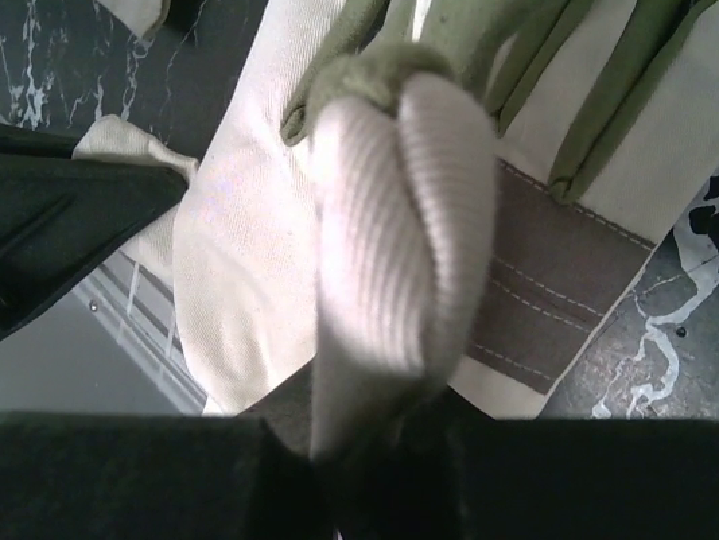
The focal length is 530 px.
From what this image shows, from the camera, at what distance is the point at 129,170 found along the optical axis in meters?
0.182

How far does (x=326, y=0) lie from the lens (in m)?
0.133

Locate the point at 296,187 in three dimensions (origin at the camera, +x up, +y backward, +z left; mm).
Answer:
(22, -140, 16)

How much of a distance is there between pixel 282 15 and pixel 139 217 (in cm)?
9.2

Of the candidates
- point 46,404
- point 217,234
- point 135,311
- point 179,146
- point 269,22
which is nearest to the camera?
point 269,22

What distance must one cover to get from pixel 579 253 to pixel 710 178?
49 millimetres

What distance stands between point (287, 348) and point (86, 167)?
9.1cm

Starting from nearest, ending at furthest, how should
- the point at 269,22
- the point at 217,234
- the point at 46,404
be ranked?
1. the point at 269,22
2. the point at 217,234
3. the point at 46,404

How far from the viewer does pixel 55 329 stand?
1.601ft

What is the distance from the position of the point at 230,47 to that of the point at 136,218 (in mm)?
141

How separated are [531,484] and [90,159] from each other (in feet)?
0.618

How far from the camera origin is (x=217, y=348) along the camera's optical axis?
17.8 centimetres

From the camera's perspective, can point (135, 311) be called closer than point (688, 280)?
No

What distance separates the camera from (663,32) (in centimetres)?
16.5

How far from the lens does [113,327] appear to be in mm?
424

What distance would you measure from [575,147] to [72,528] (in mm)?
185

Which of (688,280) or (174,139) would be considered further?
(174,139)

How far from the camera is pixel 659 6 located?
0.164 metres

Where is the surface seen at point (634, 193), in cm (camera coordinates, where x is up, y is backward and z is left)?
(2.6, -17.6, -9.4)

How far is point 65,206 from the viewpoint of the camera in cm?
17.9

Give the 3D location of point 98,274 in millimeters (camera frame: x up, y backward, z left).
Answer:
(-3, -425, 207)

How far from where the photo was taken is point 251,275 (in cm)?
16.1
